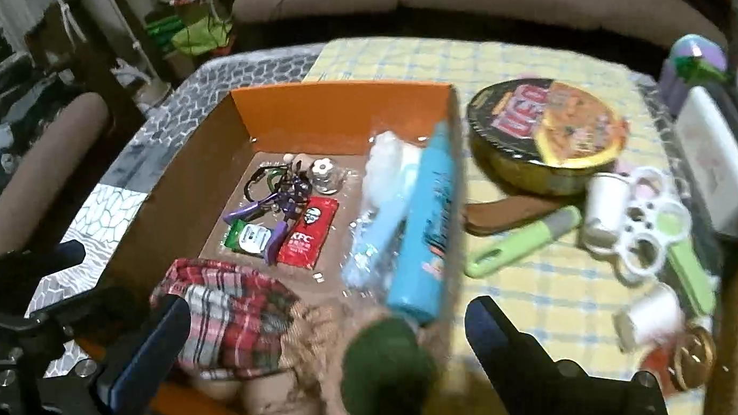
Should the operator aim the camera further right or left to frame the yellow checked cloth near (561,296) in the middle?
Right.
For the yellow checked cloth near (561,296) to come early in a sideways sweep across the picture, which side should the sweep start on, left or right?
Right.
